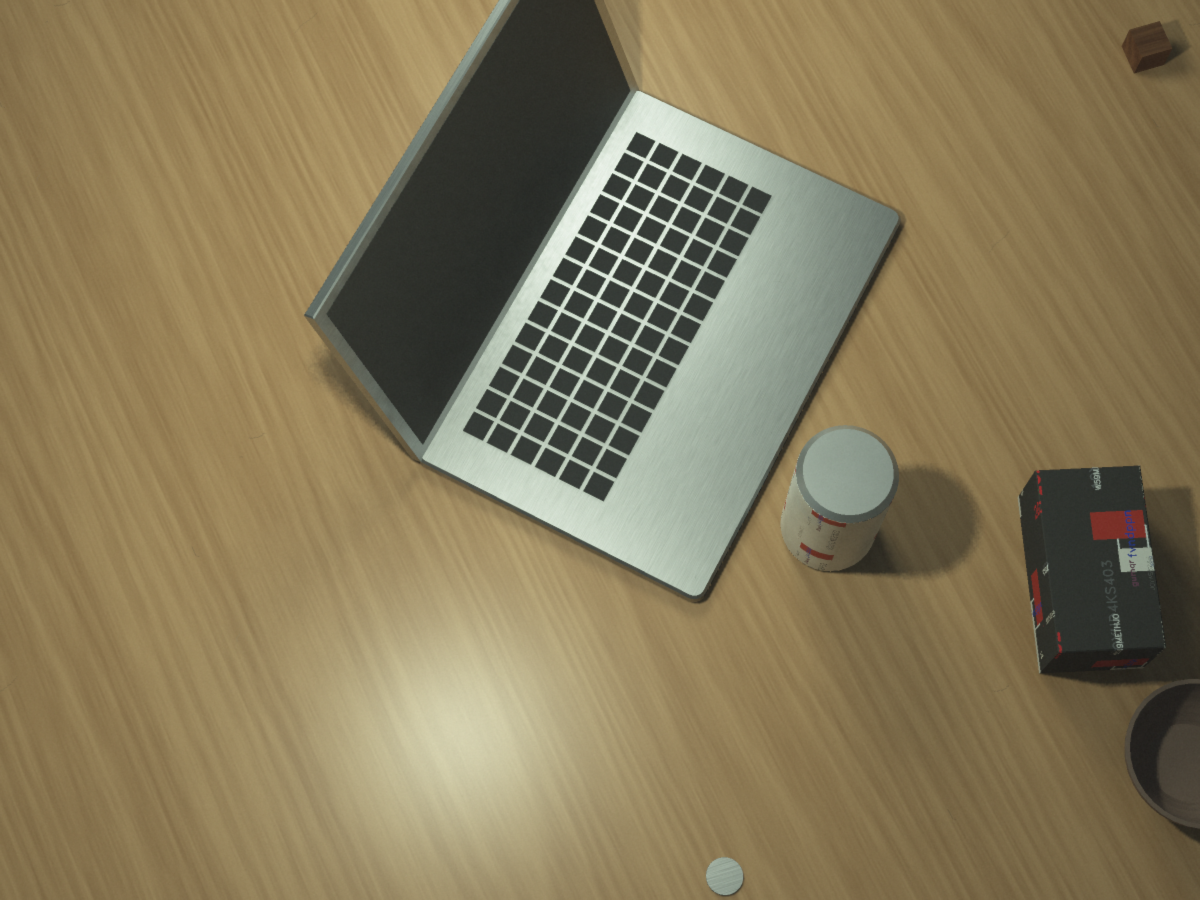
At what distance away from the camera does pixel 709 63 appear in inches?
61.16

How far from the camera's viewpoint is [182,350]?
1.477 metres

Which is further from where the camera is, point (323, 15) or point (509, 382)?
point (323, 15)

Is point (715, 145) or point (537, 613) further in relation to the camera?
point (715, 145)

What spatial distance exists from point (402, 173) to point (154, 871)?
0.484 m

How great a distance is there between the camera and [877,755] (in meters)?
1.385

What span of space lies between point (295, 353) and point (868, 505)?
433 mm

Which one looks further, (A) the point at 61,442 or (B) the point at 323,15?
(B) the point at 323,15

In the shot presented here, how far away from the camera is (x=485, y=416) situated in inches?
57.04

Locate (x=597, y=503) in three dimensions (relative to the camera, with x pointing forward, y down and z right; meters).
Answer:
(1.429, 0.037, -0.002)

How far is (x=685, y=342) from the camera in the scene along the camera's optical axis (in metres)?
1.468

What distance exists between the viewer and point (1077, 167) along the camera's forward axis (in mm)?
1527

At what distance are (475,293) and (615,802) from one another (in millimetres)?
359

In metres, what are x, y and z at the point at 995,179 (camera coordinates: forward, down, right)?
(1.523, -0.199, 0.291)

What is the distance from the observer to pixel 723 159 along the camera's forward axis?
4.968 feet

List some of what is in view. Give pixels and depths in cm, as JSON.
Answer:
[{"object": "block", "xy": [1146, 47], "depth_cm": 153.2}, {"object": "laptop", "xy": [596, 297], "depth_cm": 147.8}]

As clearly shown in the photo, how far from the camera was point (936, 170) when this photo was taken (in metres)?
1.526

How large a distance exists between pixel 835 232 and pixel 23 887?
2.357 feet
